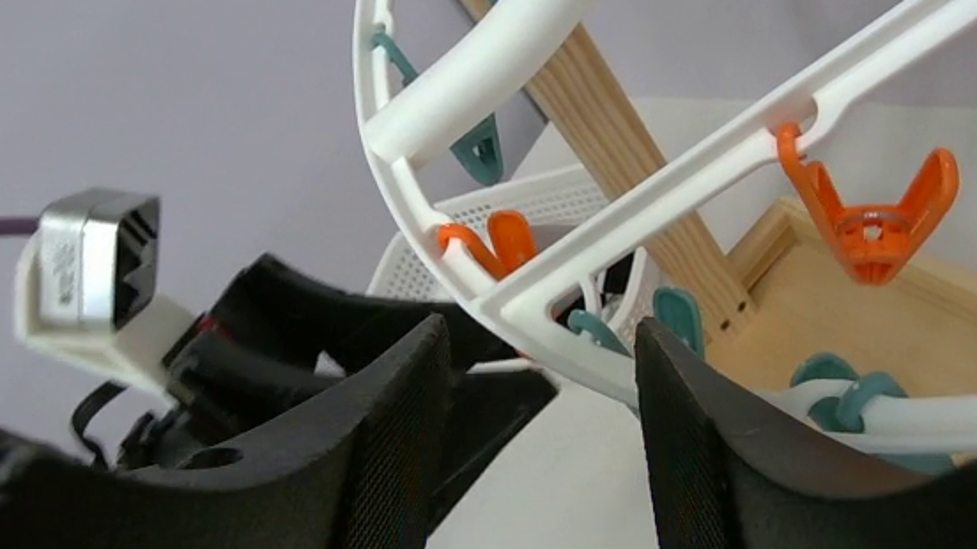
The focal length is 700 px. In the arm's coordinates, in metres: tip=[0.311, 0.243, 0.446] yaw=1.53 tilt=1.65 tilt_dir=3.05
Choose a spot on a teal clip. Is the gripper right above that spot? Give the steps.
Teal clip: pixel (599, 335)
Spot straight below the gripper: (599, 386)
Offset right in the image ≈ 0.000 m
Offset up in the image ≈ 0.015 m
Image right, in the arm's axes = (cos(yaw), sin(yaw)) = (cos(1.53), sin(1.53)) = (0.041, 0.999)
Image up, in the arm's axes = (-sin(yaw), cos(yaw)) = (-0.999, 0.041)
Move = offset right × image right + offset up × image up = 0.000 × (0.041, 0.999) + 0.015 × (-0.999, 0.041) = (-0.015, 0.001) m
Target = tip + move = (0.311, 0.243) + (-0.015, 0.001) = (0.296, 0.244) m
Length of the move = √((-0.015)² + 0.001²) = 0.015 m
Lined up (within 0.02 m)? 0.015 < 0.02, so yes
